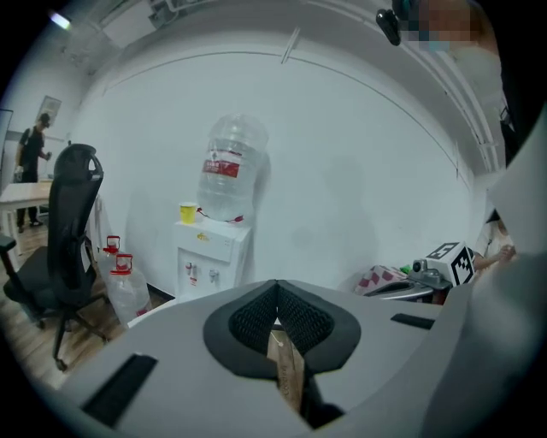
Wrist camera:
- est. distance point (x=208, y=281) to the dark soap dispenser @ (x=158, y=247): dark soap dispenser not found
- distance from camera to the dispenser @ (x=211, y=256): 46.6 centimeters
